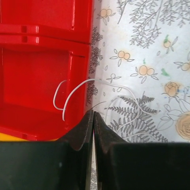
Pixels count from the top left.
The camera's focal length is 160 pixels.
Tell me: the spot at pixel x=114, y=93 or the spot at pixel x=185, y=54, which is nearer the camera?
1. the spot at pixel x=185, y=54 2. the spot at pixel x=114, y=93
1
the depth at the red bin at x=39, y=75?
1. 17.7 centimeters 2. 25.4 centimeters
2
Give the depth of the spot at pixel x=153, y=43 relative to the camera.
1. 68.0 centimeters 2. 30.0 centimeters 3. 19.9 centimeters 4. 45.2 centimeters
3
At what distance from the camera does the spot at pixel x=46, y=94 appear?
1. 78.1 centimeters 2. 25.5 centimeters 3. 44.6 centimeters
2
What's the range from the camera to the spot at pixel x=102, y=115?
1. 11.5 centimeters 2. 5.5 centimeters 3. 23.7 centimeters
3
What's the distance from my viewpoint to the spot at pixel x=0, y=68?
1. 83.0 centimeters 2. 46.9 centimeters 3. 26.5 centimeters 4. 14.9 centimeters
3
